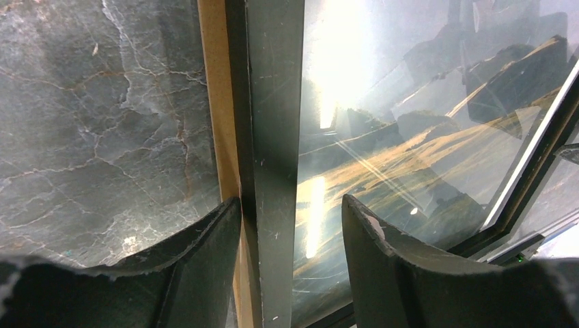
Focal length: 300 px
Need to know the nearer one: pixel (410, 202) or pixel (371, 171). -> pixel (371, 171)
Need to know the nearer one: pixel (501, 149) or pixel (69, 46). -> pixel (69, 46)
Need to know the nearer one: pixel (317, 188) or pixel (265, 170). -> pixel (265, 170)
Say the depth of pixel (513, 187). -> 34.7 centimetres
